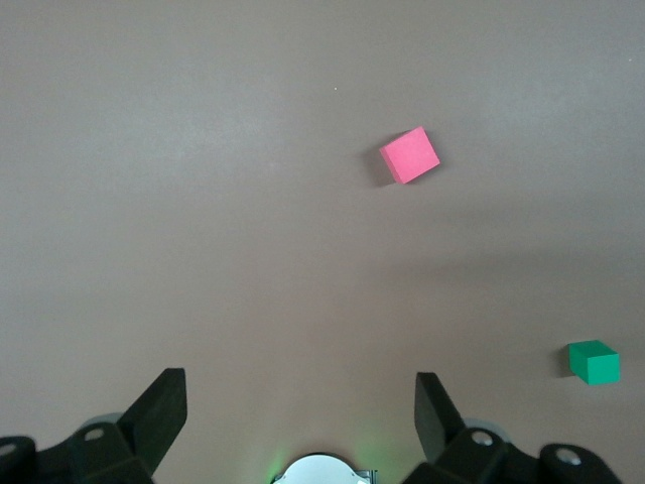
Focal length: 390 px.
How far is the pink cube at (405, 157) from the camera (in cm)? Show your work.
Physical size ≈ 6.5 cm
Edges: (389, 167), (431, 144)
Size in pixels = √((431 - 389)² + (167 - 144)²) = 48 px
Depth = focal length · physical size / size in pixels = 390 · 6.5 / 48 = 52.8 cm
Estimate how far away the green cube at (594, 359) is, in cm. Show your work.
Physical size ≈ 7.0 cm
Edges: (593, 341), (596, 384)
Size in pixels = √((596 - 593)² + (384 - 341)²) = 43 px
Depth = focal length · physical size / size in pixels = 390 · 7.0 / 43 = 63.5 cm
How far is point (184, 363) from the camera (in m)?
0.686
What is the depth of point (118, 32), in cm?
57.7
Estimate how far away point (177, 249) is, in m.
0.643
